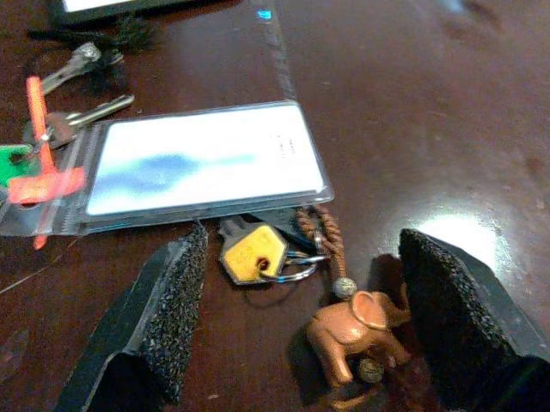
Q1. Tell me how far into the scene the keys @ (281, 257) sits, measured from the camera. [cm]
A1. 11.6

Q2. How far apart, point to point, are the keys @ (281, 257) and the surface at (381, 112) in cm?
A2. 8.9

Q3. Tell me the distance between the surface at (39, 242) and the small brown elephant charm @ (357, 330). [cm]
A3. 10.8

